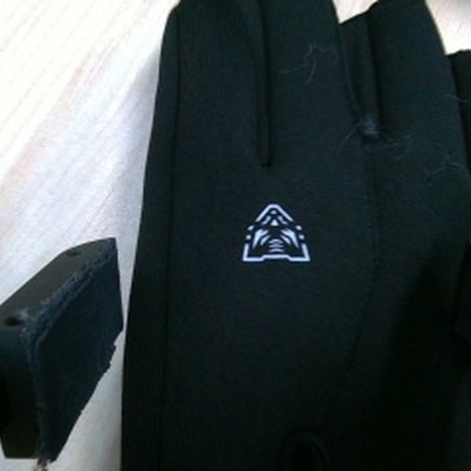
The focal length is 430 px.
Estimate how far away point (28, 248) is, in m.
0.122
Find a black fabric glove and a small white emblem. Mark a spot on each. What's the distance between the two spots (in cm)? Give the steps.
Black fabric glove: at (336, 161), depth ≈ 11.5 cm
Small white emblem: at (275, 240), depth ≈ 10.3 cm
Offset in the image plane ≈ 2.7 cm
Depth offset = 11.5 - 10.3 = 1.2 cm
Straight-line distance = sqrt(offset in the image plane^2 + depth offset^2) = sqrt(2.7^2 + 1.2^2) = 3.0 cm
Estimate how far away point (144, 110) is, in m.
0.140
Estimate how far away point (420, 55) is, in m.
0.137
